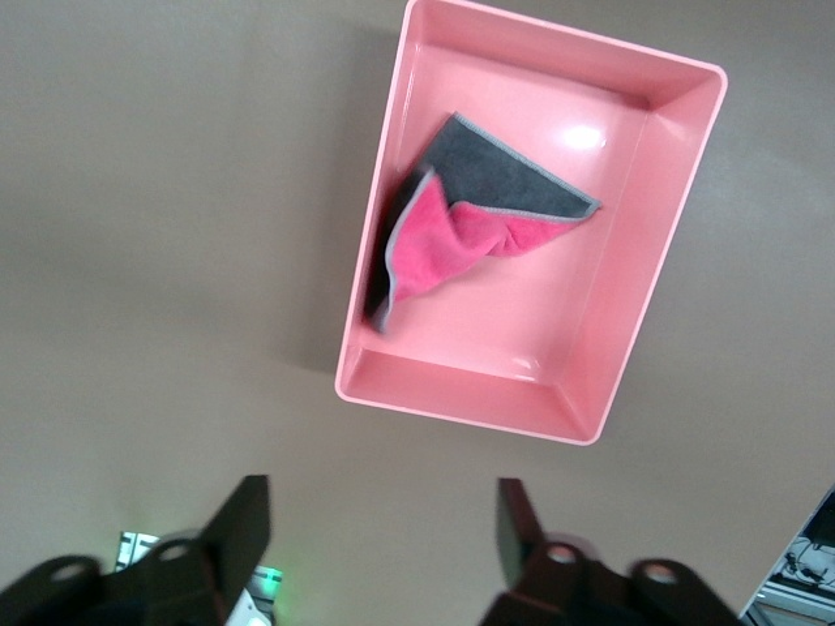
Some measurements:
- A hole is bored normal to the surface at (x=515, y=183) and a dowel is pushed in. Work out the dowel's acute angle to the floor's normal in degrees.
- Approximately 3°.
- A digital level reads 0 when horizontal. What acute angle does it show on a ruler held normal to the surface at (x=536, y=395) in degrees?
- Approximately 4°.
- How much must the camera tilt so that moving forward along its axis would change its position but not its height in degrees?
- Approximately 73°.
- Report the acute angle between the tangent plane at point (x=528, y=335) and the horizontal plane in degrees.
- Approximately 1°.
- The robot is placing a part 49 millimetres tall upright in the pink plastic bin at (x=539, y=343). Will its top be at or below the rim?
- Yes.
